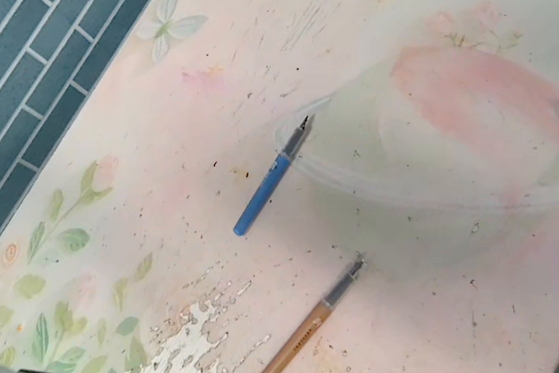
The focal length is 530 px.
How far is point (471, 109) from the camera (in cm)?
42.8
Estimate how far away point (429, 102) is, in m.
0.450
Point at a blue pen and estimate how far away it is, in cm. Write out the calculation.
Pixel: (298, 137)
Edges: (237, 235), (311, 116)
Size in pixels = √((311 - 237)² + (235 - 116)²) = 140 px
True size ≈ 12.7 cm
Depth = focal length · true size / size in pixels = 530 · 12.7 / 140 = 48.1 cm
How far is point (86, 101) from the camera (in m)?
0.717
